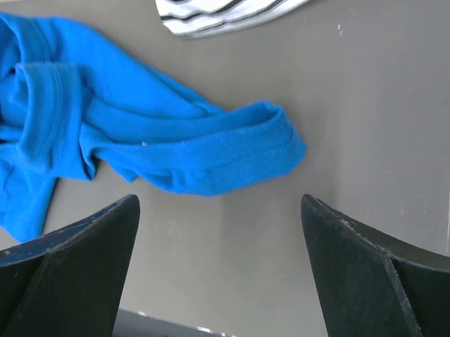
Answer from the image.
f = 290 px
- Should you shift left or right to be lined up with the blue fabric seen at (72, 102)?
- My answer: left.
- What depth would a depth sensor at the camera report for the blue fabric, in cm?
- It's 24.0 centimetres away.
